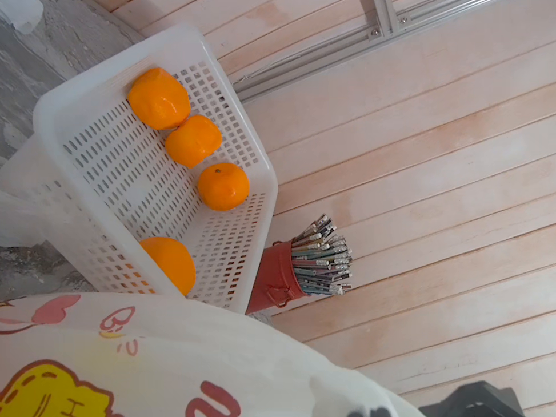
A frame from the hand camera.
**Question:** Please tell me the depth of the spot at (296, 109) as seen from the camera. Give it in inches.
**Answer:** About 32.2 inches

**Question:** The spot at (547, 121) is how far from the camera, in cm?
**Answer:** About 61.5 centimetres

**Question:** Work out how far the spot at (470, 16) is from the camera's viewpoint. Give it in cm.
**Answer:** About 68.7 centimetres

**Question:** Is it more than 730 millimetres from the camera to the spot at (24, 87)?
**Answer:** No

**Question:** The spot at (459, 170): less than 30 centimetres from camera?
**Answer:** No

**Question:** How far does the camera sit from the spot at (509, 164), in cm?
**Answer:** About 63.7 centimetres

